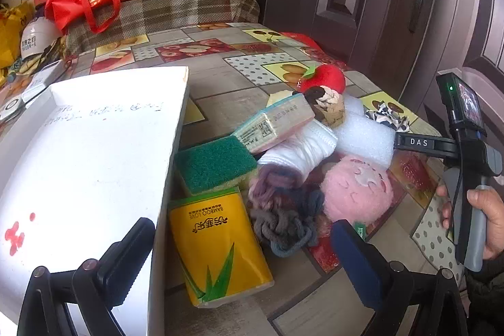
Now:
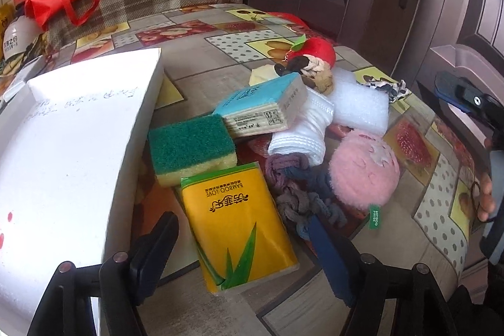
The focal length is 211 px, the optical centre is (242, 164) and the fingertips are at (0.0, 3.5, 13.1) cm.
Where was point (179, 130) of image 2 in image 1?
[204, 152]
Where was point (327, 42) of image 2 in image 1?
[338, 68]
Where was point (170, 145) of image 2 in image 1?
[199, 166]
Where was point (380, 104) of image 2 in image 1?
[385, 139]
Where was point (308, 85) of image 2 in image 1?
[316, 117]
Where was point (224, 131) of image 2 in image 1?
[245, 150]
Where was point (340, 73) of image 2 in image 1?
[350, 100]
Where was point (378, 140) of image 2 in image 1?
[370, 164]
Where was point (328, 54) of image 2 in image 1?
[338, 83]
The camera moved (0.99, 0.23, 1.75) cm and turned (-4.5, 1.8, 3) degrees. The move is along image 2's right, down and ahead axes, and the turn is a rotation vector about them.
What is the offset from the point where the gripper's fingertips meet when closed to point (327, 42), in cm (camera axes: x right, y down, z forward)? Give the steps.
Same point in image 1: (338, 68)
Lens distortion: too large to triangulate
Depth: about 22.4 cm
Right of the camera: about 11.0 cm
Down from the camera: about -15.7 cm
Offset = (right, down, depth) - fingertips = (11.0, -15.7, 22.4) - (0.0, 3.5, 13.1) = (11.0, -19.2, 9.3) cm
Between the fingers? no
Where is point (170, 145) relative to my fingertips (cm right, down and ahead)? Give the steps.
Same point in image 1: (199, 166)
Lens distortion: too large to triangulate
Depth: about 14.0 cm
Right of the camera: about -5.0 cm
Down from the camera: about -1.3 cm
Offset = (right, down, depth) - fingertips = (-5.0, -1.3, 14.0) - (0.0, 3.5, 13.1) = (-5.0, -4.8, 0.9) cm
Between the fingers? no
